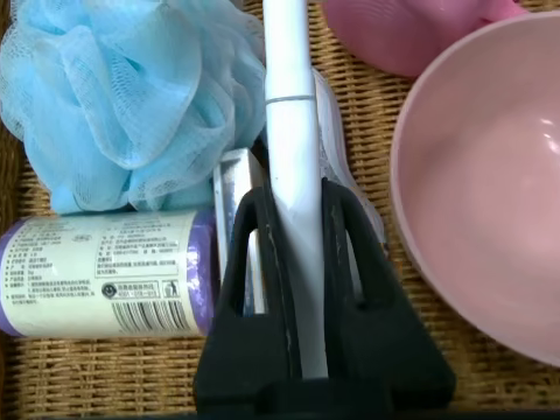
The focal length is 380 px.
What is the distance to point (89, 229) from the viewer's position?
18.5 centimetres

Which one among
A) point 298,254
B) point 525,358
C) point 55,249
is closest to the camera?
point 298,254

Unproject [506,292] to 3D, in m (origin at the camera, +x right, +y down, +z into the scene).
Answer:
(0.115, 0.042, 0.194)

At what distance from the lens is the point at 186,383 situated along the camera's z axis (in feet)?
0.719

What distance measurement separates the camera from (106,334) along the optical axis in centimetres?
18.5

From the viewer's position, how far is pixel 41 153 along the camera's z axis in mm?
166

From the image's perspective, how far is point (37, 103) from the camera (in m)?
0.150

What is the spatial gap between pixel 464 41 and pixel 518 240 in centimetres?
11.2

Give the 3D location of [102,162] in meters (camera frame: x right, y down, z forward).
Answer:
(-0.075, -0.020, 0.156)

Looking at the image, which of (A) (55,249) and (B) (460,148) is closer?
(A) (55,249)

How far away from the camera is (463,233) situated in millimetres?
211

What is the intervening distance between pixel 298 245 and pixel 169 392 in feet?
0.531

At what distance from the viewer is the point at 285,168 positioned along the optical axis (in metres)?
0.107

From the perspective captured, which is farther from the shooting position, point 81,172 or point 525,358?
point 525,358

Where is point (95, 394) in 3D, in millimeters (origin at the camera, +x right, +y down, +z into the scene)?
(-111, 111, 221)

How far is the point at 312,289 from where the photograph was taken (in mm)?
112

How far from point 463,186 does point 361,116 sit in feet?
0.242

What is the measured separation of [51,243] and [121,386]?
0.099 meters

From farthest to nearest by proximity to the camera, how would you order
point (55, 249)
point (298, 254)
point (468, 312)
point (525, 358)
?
point (525, 358)
point (55, 249)
point (468, 312)
point (298, 254)

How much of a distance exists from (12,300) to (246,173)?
132mm

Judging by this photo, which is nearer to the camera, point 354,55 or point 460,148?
point 460,148

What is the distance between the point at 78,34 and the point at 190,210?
8.8 cm

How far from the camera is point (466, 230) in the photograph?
0.212 meters
